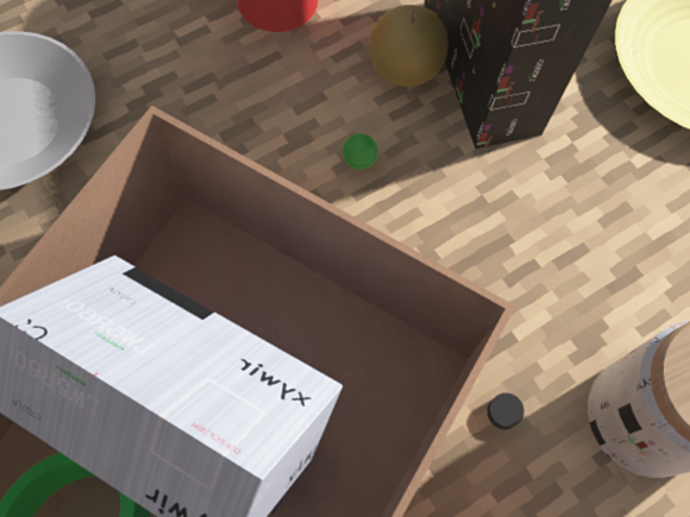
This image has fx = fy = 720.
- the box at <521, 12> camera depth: 45.3 cm
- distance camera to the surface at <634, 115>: 61.2 cm
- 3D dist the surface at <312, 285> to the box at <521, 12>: 23.8 cm
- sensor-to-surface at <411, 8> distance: 57.6 cm
